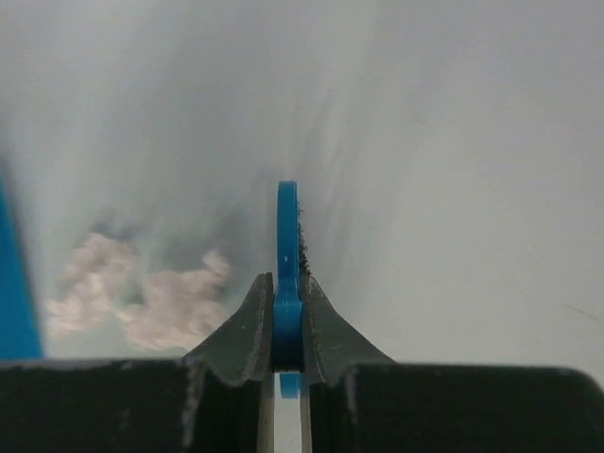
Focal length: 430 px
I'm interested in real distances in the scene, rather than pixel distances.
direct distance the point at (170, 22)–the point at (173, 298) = 17.3 cm
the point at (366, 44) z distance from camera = 27.1 cm
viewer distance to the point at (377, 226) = 26.1 cm
